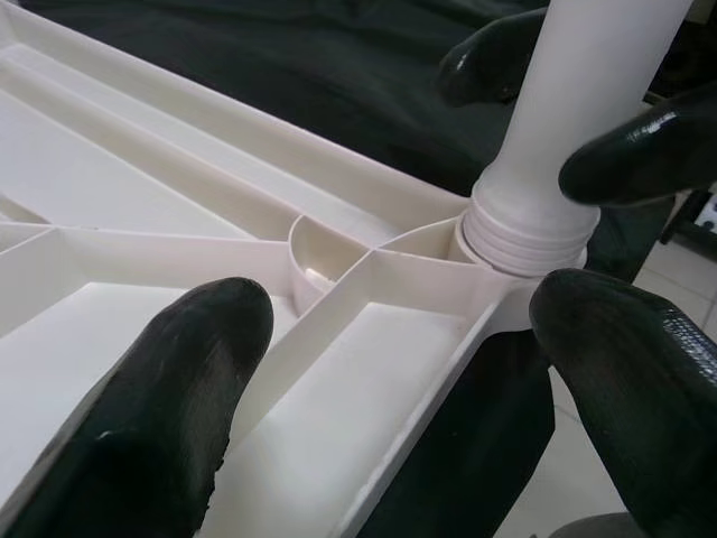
**Guess how far the point at <56, 279> is from the lens. (in mm)**
174mm

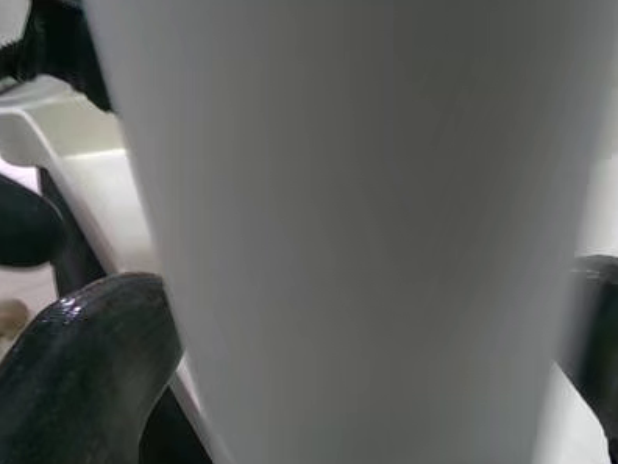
**Guess how far the point at <615, 460> is from the lens. (in mm)**
79mm

